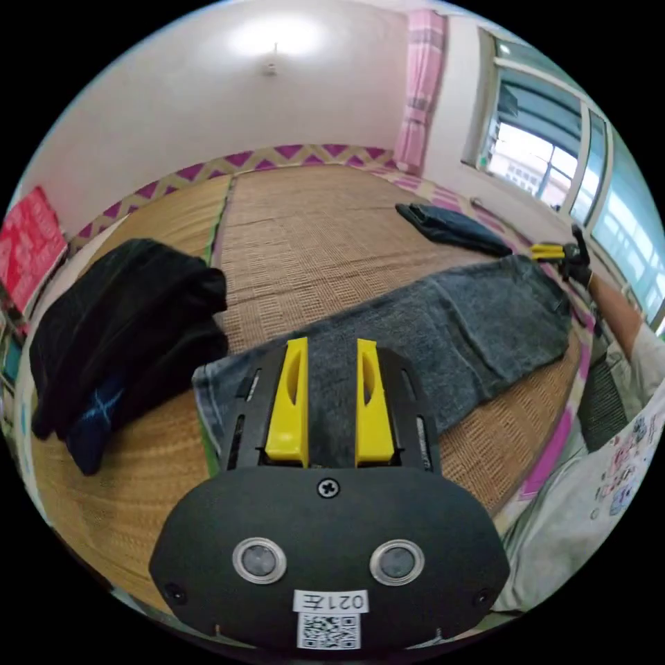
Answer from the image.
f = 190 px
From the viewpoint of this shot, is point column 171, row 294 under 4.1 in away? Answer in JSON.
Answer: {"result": false}
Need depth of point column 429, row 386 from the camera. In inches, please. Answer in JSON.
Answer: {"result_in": 11.5}
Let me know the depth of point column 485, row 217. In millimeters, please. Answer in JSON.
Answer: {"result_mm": 1054}
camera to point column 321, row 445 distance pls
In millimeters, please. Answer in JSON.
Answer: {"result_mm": 240}
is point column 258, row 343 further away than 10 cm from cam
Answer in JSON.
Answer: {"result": true}
